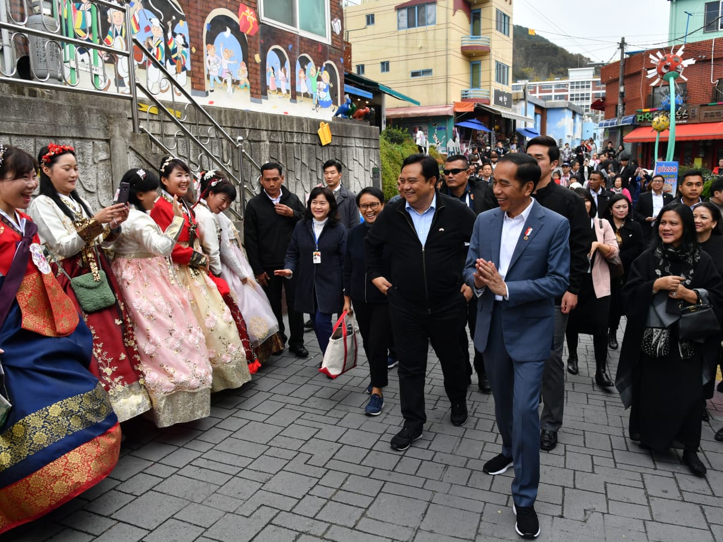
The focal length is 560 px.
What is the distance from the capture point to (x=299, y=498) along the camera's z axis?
11.0 ft

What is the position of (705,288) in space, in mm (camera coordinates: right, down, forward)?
(2294, 119, 3727)

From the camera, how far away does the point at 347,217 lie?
6.60 meters

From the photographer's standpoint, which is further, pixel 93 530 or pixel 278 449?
pixel 278 449

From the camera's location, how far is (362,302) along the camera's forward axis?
481 centimetres

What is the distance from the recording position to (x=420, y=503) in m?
3.31

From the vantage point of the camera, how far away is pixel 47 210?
358 cm

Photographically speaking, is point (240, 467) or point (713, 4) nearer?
point (240, 467)

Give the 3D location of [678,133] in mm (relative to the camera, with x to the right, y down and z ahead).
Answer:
(15056, -6518, 26529)

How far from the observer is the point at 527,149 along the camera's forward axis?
444 cm

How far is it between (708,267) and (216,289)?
3.77m

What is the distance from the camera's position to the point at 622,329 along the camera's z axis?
7.00 m

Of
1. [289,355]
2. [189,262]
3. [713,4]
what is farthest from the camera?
[713,4]

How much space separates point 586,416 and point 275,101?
329 inches

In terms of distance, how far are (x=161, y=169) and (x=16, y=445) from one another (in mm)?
2574

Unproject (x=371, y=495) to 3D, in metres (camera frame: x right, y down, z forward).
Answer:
(0.06, 1.37, 3.39)

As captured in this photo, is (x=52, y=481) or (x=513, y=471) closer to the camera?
(x=52, y=481)

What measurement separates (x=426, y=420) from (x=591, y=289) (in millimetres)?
1905

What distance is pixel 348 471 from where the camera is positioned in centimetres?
369

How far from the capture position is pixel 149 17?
805cm

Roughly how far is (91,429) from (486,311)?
7.83 ft

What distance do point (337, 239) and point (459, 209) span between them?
1645 mm

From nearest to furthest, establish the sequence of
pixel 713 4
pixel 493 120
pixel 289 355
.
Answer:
pixel 289 355
pixel 713 4
pixel 493 120
